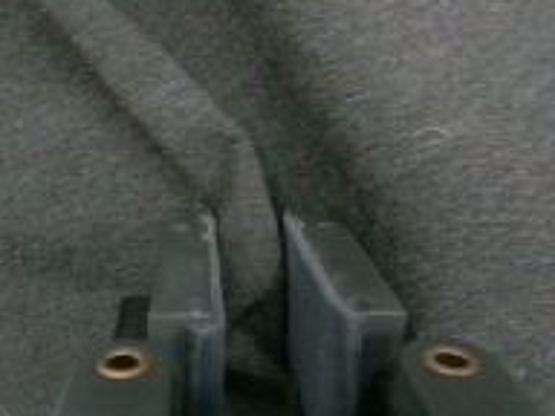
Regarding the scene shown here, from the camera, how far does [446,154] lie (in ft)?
0.309

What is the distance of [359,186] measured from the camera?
99 millimetres

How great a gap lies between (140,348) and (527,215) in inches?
2.25

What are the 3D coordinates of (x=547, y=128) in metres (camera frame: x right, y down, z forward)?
(0.038, -0.011, 0.095)

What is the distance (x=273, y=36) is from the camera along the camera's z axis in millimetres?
102

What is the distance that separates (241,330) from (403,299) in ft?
0.084

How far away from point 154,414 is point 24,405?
4.3 cm

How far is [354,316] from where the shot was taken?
7.5 centimetres

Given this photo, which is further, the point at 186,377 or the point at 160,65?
the point at 160,65

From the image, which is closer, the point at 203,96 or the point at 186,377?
the point at 186,377

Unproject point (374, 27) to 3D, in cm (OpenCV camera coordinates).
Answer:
(1.4, -2.7, 9.6)

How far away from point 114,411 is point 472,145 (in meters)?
0.062

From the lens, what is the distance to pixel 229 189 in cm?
10.5

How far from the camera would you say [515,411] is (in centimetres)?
6.5

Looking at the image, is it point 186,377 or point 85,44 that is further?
point 85,44

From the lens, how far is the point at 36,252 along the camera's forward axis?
98 mm

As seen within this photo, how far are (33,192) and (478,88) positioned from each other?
0.071 metres

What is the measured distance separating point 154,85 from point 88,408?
0.061 metres

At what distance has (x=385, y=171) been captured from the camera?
96 millimetres

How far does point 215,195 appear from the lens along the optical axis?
0.106 m

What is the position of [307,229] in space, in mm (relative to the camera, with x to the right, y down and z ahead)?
(4, 3, 97)
